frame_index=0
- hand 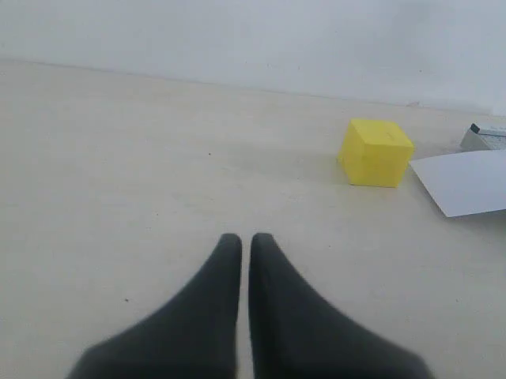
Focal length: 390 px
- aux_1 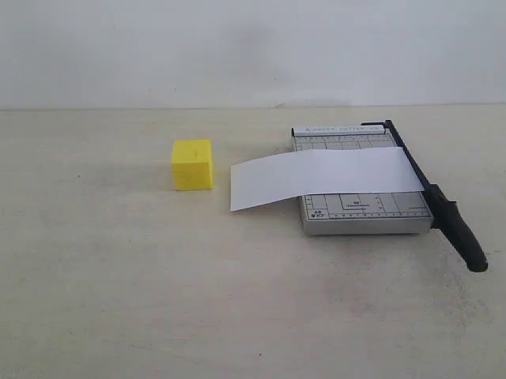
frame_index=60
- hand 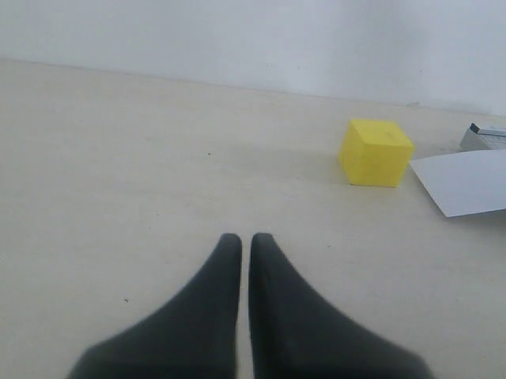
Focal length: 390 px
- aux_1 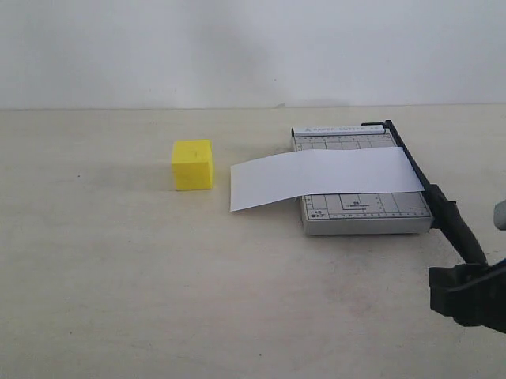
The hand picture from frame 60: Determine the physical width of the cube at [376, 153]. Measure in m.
Around 0.088 meters, I'd say.
